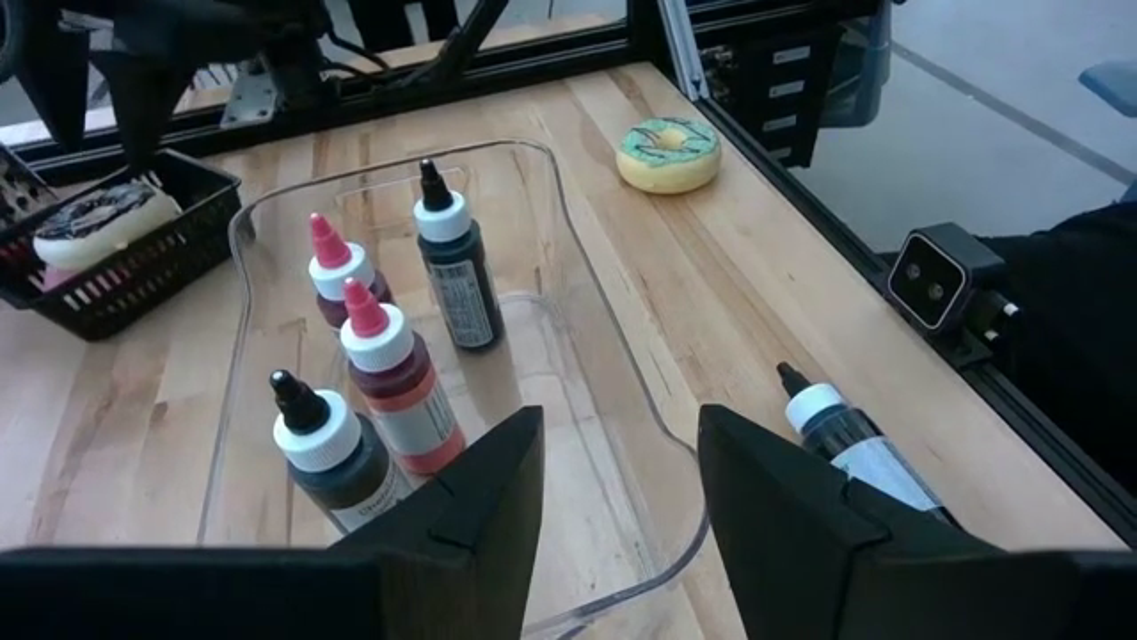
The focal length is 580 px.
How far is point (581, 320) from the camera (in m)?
0.369
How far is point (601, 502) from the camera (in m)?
0.282
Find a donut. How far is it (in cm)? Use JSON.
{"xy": [668, 153], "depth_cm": 44.4}
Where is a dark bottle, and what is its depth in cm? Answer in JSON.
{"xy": [839, 432], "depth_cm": 26.2}
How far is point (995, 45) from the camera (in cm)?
235.2
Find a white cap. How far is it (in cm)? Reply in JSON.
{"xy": [317, 450], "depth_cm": 20.5}
